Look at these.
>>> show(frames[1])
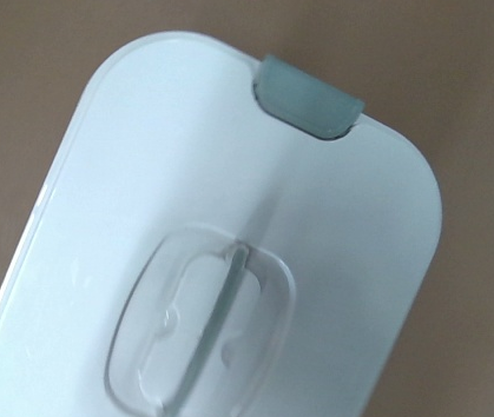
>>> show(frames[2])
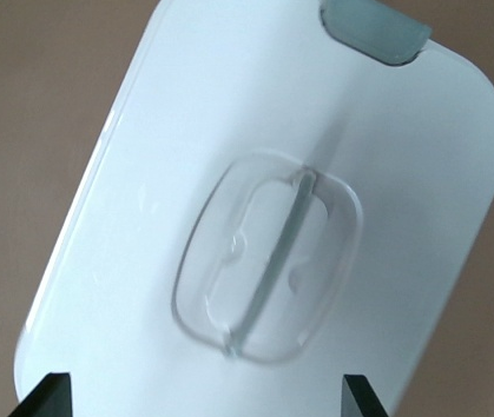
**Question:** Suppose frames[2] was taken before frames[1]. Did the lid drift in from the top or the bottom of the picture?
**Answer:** the top

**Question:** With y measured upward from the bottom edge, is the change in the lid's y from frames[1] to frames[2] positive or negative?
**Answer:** positive

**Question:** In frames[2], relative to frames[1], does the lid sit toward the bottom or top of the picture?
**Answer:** top

